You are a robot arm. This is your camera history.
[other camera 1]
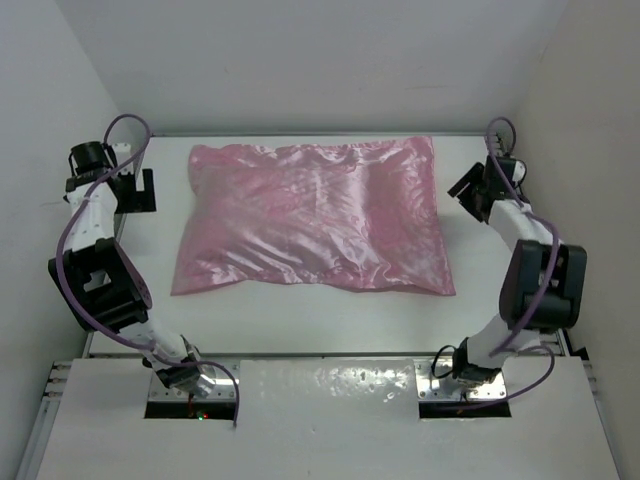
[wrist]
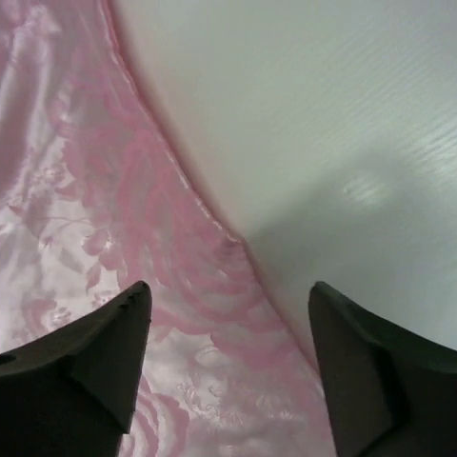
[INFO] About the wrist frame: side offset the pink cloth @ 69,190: left: 13.0cm
